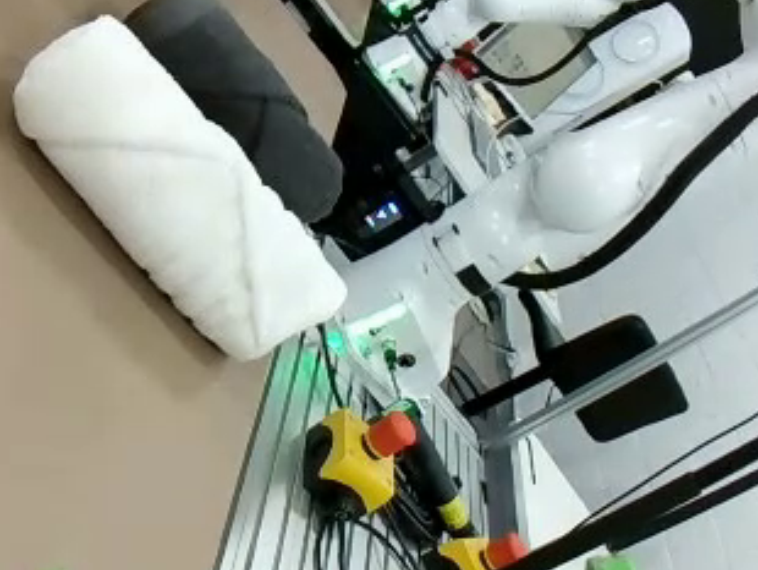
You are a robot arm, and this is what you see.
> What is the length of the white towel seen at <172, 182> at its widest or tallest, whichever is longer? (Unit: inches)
8.2 inches.
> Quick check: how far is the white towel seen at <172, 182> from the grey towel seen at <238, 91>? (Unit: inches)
7.2 inches.
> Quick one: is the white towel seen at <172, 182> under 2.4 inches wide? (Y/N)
N.
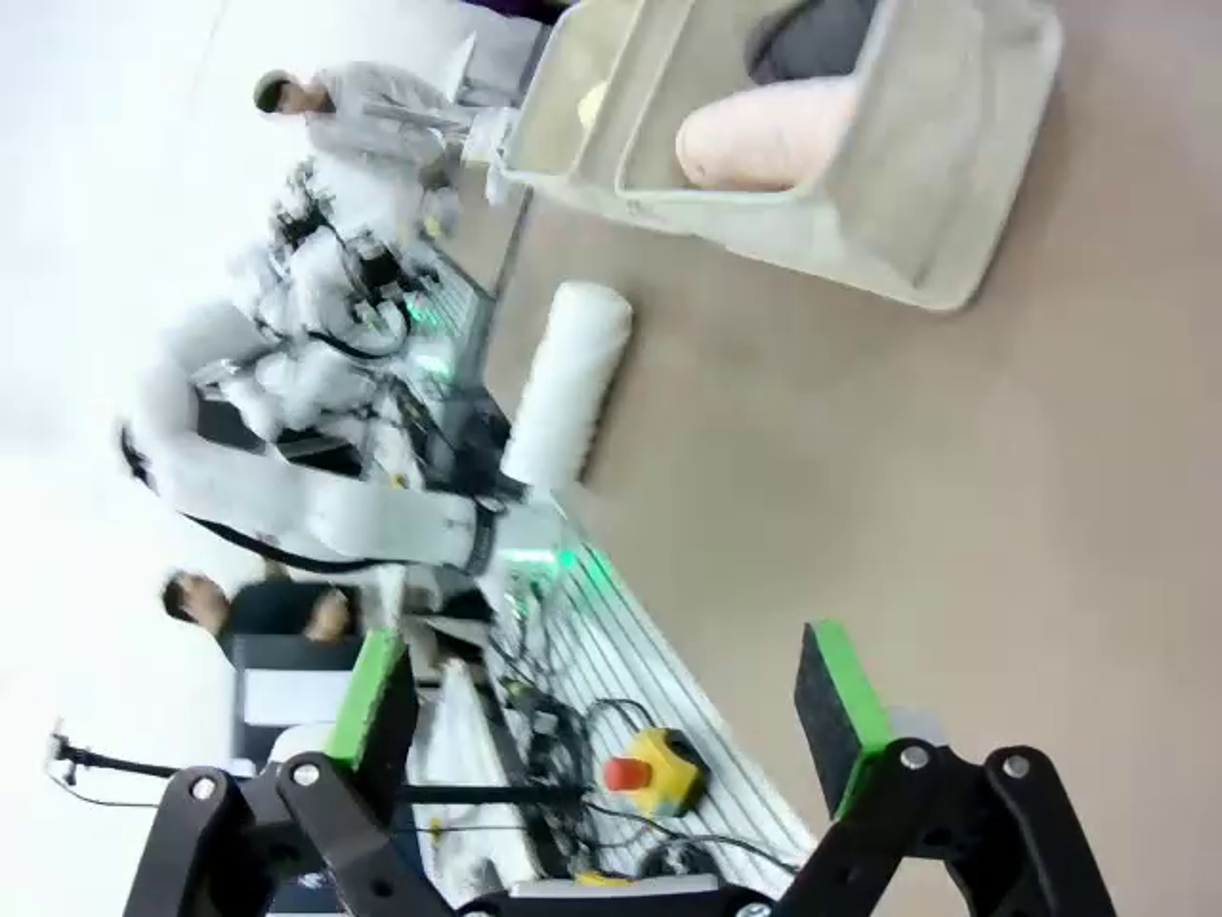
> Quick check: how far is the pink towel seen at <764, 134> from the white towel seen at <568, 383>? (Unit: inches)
13.0 inches.
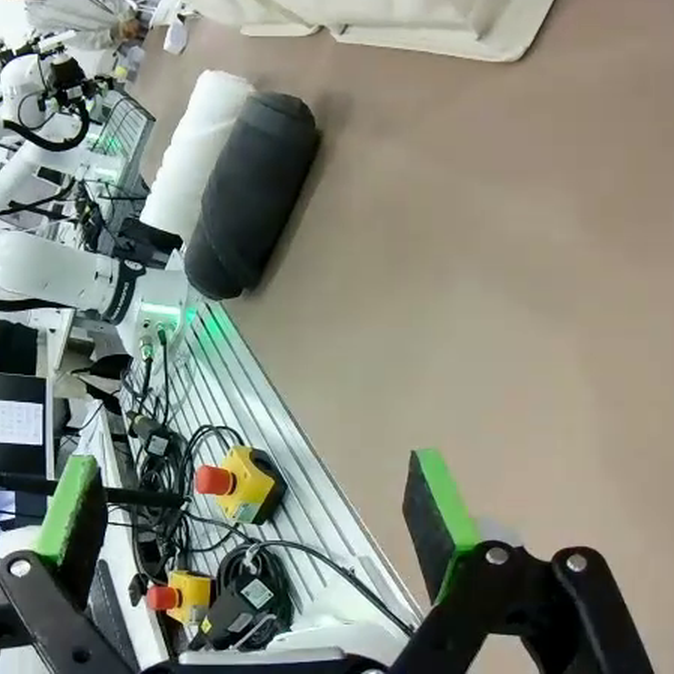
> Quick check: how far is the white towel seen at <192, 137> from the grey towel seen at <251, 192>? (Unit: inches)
7.4 inches.
